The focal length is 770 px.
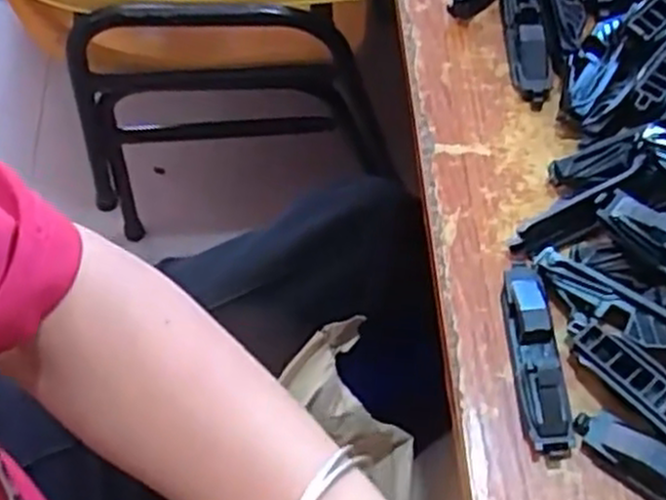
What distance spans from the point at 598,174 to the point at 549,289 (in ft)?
0.20

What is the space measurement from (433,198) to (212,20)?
398 millimetres

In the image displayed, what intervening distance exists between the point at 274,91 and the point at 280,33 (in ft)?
0.28

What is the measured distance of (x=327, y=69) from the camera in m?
0.74

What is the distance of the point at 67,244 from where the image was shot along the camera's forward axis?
278mm

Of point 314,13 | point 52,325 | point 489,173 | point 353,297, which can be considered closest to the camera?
point 52,325

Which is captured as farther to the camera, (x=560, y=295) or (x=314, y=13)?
(x=314, y=13)

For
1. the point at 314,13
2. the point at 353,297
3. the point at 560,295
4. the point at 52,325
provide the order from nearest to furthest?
the point at 52,325 < the point at 560,295 < the point at 353,297 < the point at 314,13

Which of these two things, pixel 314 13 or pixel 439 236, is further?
pixel 314 13

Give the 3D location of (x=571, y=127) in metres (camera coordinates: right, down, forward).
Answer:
(0.113, -0.058, 0.355)

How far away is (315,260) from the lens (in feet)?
1.70

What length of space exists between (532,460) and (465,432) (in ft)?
0.09

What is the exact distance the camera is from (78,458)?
16.55 inches

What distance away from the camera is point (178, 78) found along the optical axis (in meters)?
0.76

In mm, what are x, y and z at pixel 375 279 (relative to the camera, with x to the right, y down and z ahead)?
(30, 19, 512)

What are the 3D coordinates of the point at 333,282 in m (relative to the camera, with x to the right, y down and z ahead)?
(0.002, 0.021, 0.517)

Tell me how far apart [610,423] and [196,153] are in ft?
2.15

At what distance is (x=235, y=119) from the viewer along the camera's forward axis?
0.82 m

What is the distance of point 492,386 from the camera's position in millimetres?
311

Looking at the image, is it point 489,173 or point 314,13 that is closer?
point 489,173

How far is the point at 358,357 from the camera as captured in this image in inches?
20.38

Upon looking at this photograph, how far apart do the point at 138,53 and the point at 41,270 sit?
20.96 inches

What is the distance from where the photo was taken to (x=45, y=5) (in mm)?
703
